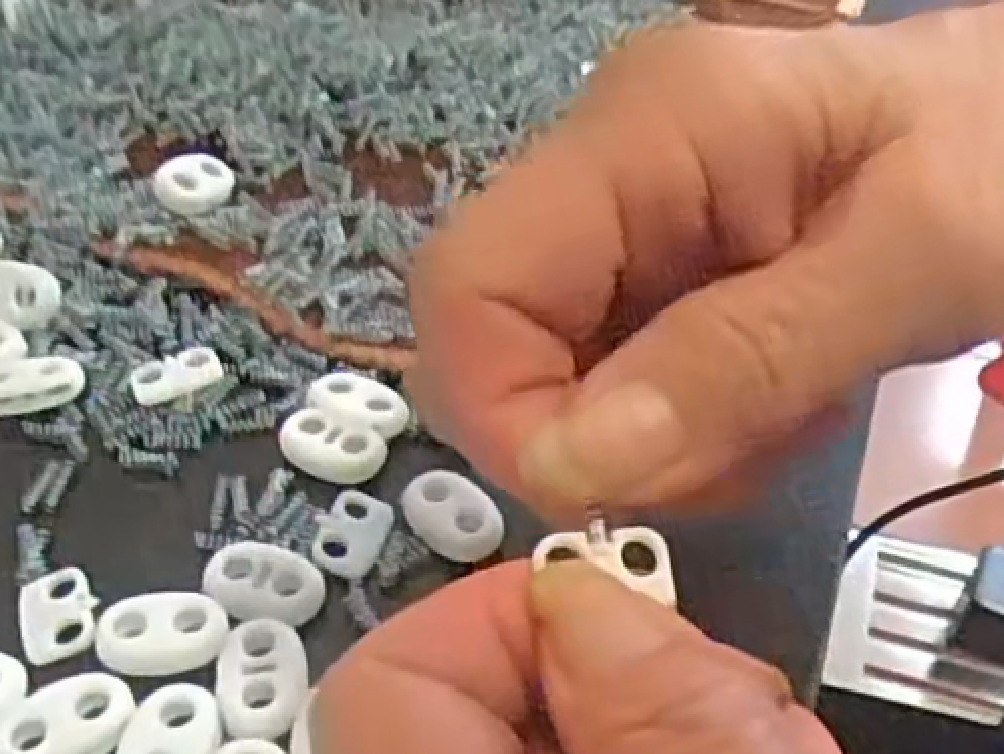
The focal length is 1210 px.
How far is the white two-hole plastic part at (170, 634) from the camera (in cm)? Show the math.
Edges: (94, 634), (228, 634)
Real size ~ 2.4 cm
Size in pixels = 228 - 94 = 134 px
Distance from the camera = focal length * real size / size in pixels = 1210 * 2.4 / 134 = 21.7 cm
